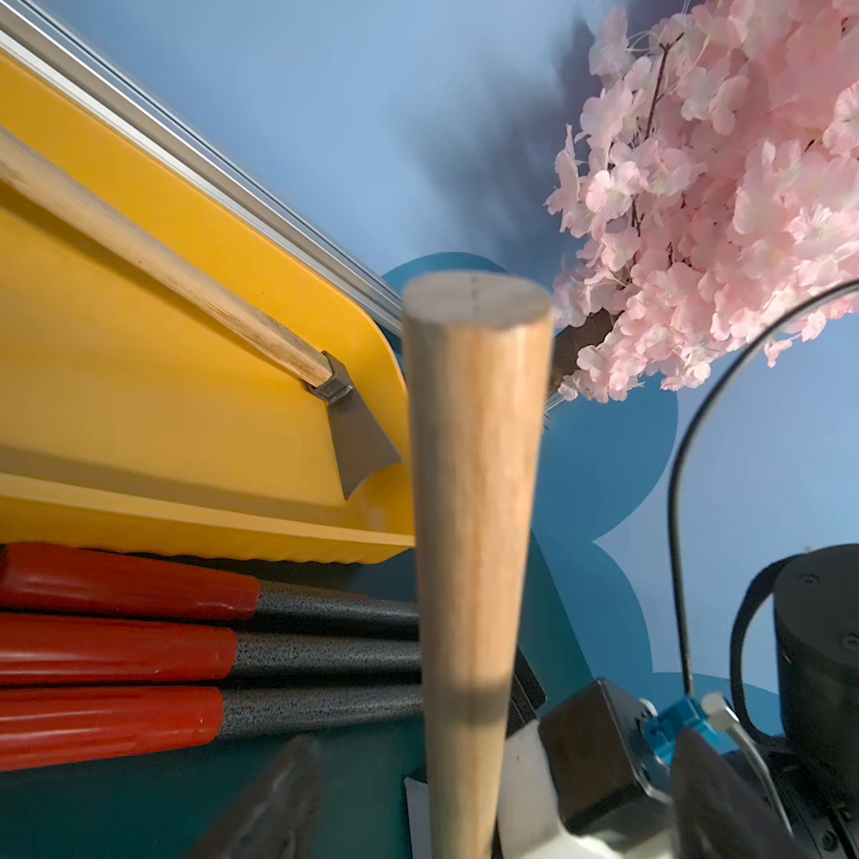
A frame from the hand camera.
> In the wrist camera image, does the gripper need to move up or down to point straight at the handle at (468, 475)?
A) down B) up
B
